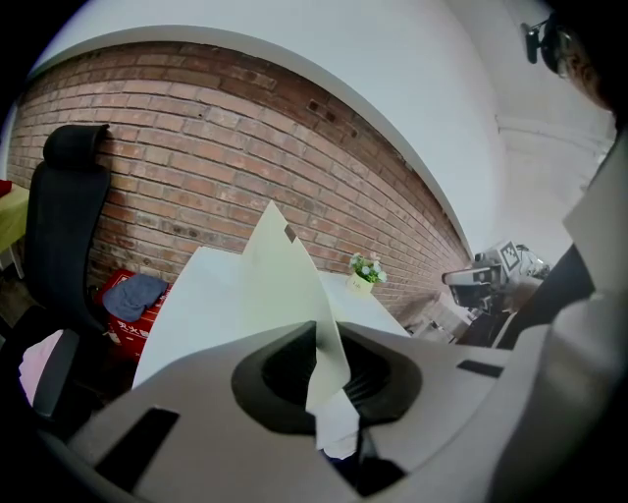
[request] Report the depth value at the spot at (407,195).
(A) 756 millimetres
(B) 1299 millimetres
[reply] A
[request] What's the depth of the spot at (283,142) in this frame?
(A) 446 millimetres
(B) 634 millimetres
(C) 314 millimetres
[reply] A
[request] What is the depth value of the spot at (389,157)?
(A) 608 millimetres
(B) 1309 millimetres
[reply] A
[request] If you stretched a string from the spot at (361,174) straight to the spot at (283,142), how long would it be?
(A) 240 millimetres
(B) 357 millimetres
[reply] B
[request] Along the viewing direction, how far away is the spot at (289,150)?
(A) 221 millimetres
(B) 467 millimetres
[reply] B
